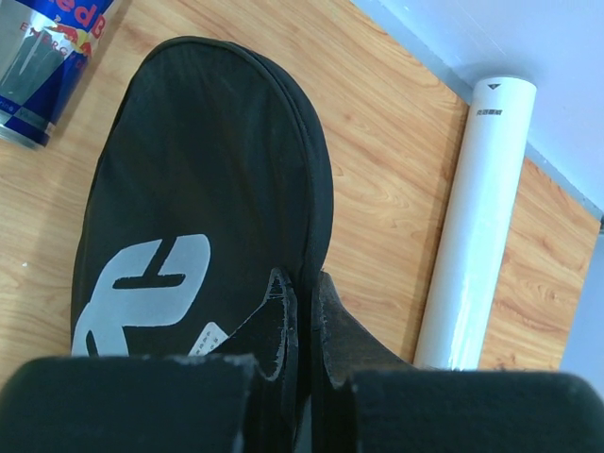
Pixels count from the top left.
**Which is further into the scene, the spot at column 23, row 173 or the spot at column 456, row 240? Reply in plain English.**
Between the spot at column 23, row 173 and the spot at column 456, row 240, the object deeper in the scene is the spot at column 456, row 240.

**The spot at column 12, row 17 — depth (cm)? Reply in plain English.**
From the lens, the spot at column 12, row 17 is about 21.1 cm away.

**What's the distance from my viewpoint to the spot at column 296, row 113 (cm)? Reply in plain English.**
The distance between the camera and the spot at column 296, row 113 comes out to 14.4 cm.

